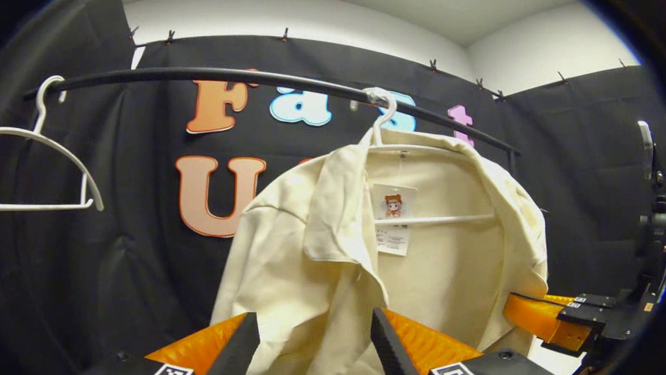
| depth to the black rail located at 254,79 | 239 millimetres |
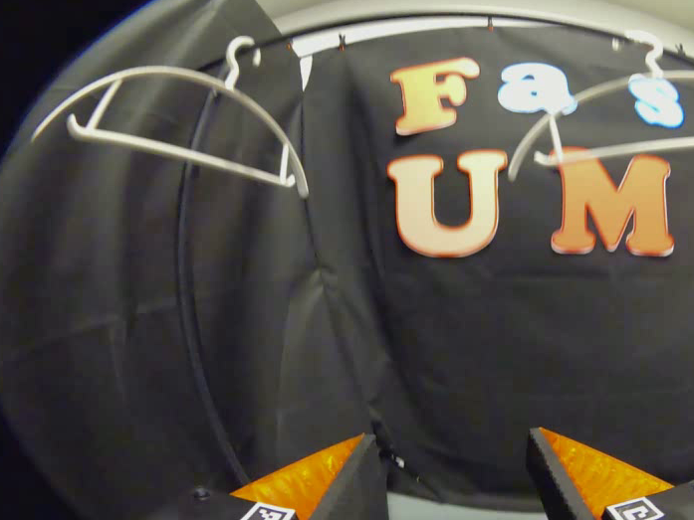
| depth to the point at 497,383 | 700 millimetres |
